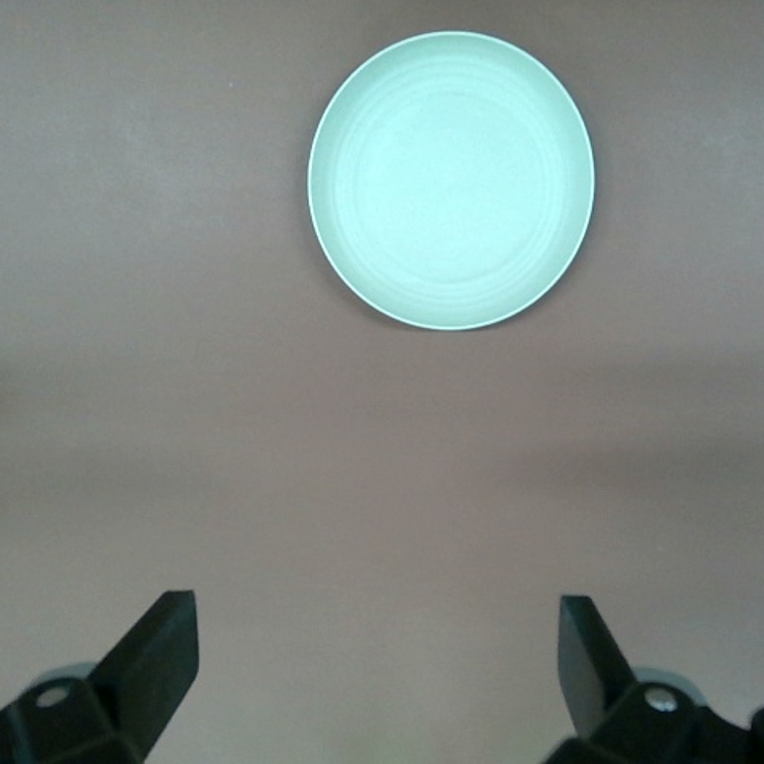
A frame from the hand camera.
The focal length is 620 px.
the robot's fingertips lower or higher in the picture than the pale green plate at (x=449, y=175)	lower
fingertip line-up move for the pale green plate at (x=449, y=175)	right: 3.5 cm and up: 18.9 cm
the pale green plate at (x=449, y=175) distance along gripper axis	36.2 cm
